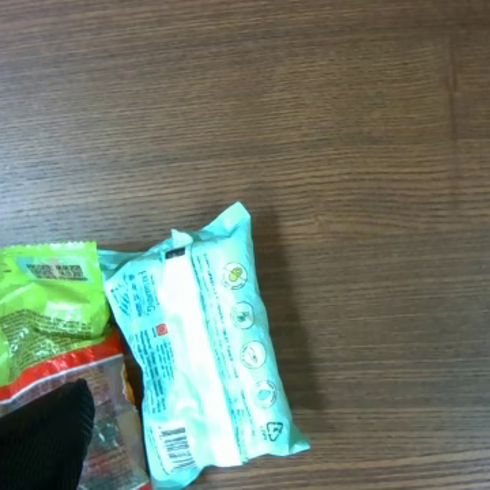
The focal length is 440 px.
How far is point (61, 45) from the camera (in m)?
0.24
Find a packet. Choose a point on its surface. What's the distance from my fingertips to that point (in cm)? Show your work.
Where the fingertips would meet: at (302, 405), depth ≈ 9.5 cm
Packet: at (181, 290), depth ≈ 20.7 cm
Ahead = object depth − fingertip depth = 20.7 − 9.5 = 11.2 cm
Right of the fingertips ≈ -5.7 cm
Down from the fingertips ≈ -1.3 cm
Distance = √(ahead² + right² + down²) = √(11.2² + (-5.7)² + (-1.3)²) = 12.6 cm
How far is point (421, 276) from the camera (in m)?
0.23
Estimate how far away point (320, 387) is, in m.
0.23
